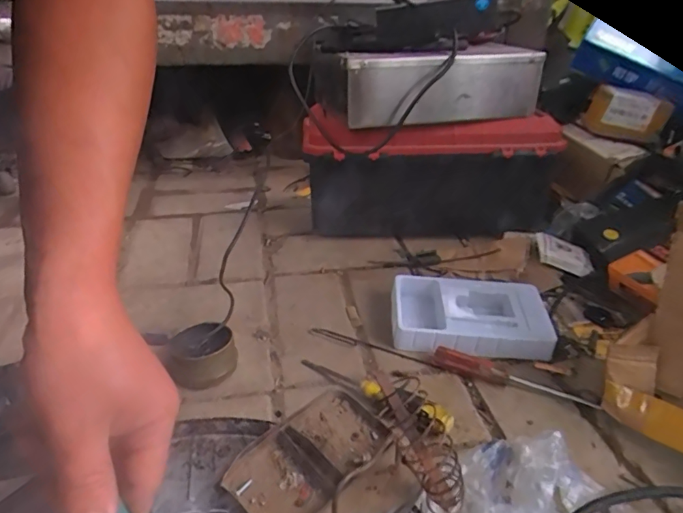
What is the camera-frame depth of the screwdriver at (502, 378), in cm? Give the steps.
Opposite edges: (432, 357), (600, 405)
True span across the view: about 18.2 cm
Span in the image = sqrt((600 - 432)^2 + (405 - 357)^2) = 175 px
Focal length: about 490 px
Distance from the camera = focal length * true span / span in the image = 490 * 18.2 / 175 = 51.0 cm
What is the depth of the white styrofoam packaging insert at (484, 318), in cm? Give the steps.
Opposite edges: (391, 312), (552, 323)
True span across the view: about 19.3 cm
Span in the image = sqrt((552 - 391)^2 + (323 - 312)^2) = 161 px
Distance from the camera = focal length * true span / span in the image = 490 * 19.3 / 161 = 58.7 cm
